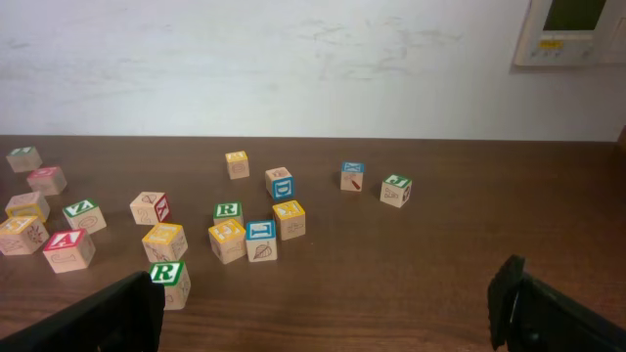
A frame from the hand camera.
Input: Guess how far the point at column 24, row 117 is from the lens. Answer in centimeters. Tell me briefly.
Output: The distance between the lens and the point at column 24, row 117 is 62.7 centimeters.
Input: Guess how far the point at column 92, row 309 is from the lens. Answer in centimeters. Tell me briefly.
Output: The distance between the lens and the point at column 92, row 309 is 6.7 centimeters.
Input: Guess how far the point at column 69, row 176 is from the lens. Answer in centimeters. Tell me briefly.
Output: The distance between the lens and the point at column 69, row 176 is 49.7 centimeters.
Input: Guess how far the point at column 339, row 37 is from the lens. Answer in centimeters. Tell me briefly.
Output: The distance between the lens and the point at column 339, row 37 is 53.4 centimeters.
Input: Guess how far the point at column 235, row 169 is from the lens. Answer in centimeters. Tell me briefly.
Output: The distance between the lens and the point at column 235, row 169 is 48.3 centimeters.
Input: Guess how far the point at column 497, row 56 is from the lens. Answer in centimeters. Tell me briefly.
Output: The distance between the lens and the point at column 497, row 56 is 54.0 centimeters.
